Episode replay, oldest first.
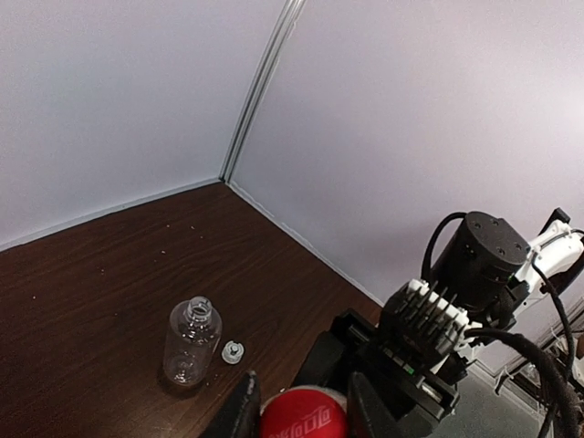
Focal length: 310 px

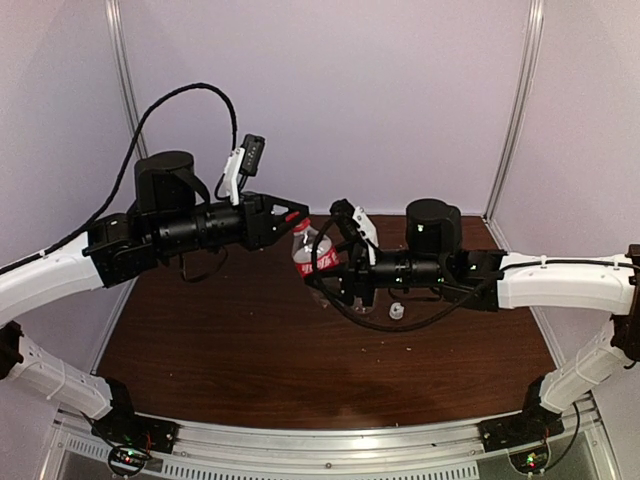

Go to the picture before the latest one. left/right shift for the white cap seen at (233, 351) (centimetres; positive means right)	-11.2
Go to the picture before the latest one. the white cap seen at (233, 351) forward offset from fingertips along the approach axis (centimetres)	27.4
